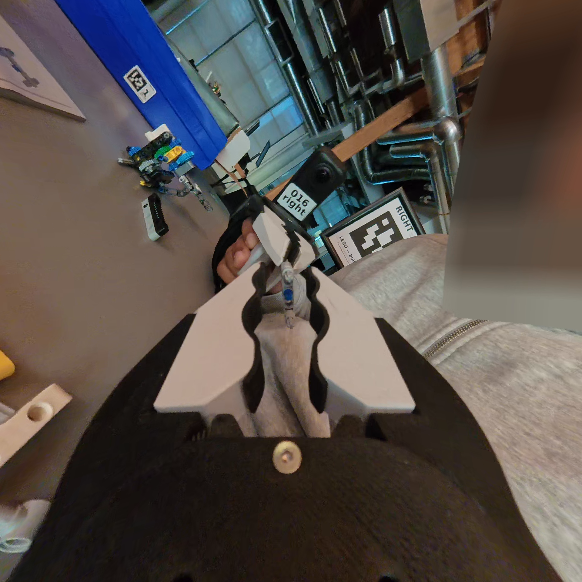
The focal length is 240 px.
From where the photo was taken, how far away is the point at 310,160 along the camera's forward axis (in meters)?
0.263

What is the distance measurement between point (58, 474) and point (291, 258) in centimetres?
14.8

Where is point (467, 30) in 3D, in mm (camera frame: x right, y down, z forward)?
(1730, -2551, 2388)

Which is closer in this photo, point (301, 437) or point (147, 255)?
point (301, 437)

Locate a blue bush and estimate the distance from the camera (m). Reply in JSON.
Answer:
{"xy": [287, 295], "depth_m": 0.160}

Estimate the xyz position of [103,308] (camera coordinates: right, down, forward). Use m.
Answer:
(-0.099, 0.009, 0.129)

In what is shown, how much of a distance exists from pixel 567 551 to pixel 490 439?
0.161ft

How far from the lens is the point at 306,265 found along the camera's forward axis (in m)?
0.195

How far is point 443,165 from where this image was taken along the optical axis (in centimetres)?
246.7

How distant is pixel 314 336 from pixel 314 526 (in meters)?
0.232

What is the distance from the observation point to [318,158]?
0.849ft

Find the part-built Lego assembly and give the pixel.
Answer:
(160, 160)

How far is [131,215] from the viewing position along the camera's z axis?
20.7 centimetres

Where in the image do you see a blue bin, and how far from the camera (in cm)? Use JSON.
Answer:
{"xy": [151, 72], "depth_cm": 39.7}

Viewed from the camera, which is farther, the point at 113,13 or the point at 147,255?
the point at 113,13

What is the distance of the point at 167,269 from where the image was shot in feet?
0.695

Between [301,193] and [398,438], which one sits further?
[301,193]

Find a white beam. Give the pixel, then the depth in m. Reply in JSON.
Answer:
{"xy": [31, 415], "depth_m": 0.078}

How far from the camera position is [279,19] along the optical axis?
4.759 metres

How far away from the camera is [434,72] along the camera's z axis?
2.143 meters

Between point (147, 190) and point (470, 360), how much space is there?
350 mm
